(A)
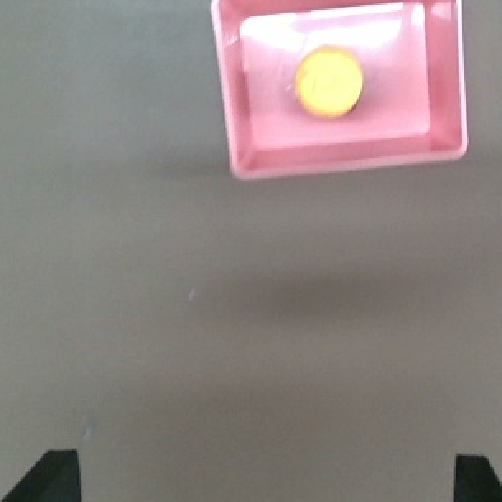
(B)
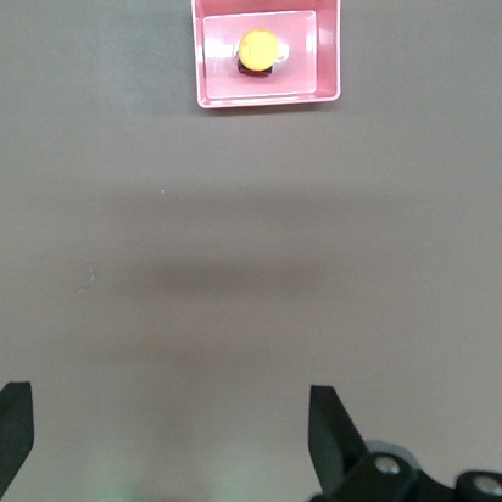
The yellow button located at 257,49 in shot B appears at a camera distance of 18 inches.
